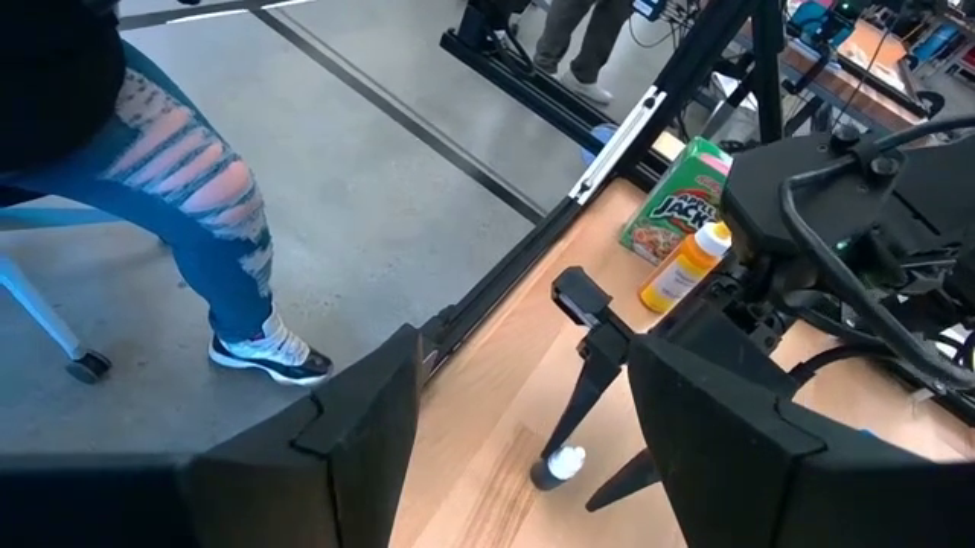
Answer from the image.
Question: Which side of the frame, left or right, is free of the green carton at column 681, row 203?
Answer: left

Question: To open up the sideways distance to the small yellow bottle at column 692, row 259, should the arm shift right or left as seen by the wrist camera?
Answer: left

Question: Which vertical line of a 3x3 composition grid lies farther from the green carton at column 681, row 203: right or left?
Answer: left

